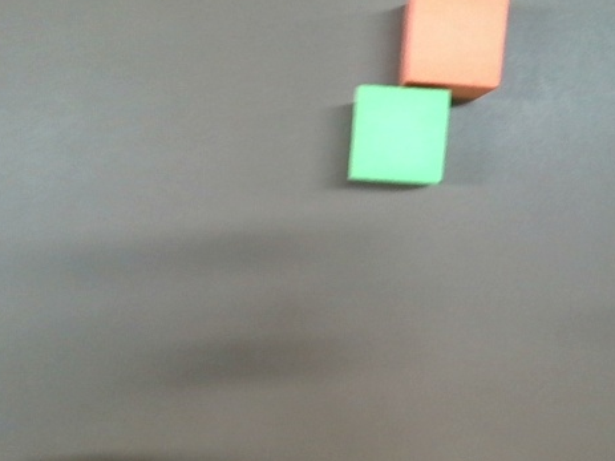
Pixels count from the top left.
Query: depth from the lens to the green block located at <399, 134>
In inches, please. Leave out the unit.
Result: 13.6
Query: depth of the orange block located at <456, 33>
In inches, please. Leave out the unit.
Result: 12.9
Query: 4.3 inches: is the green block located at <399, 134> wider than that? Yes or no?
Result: No.
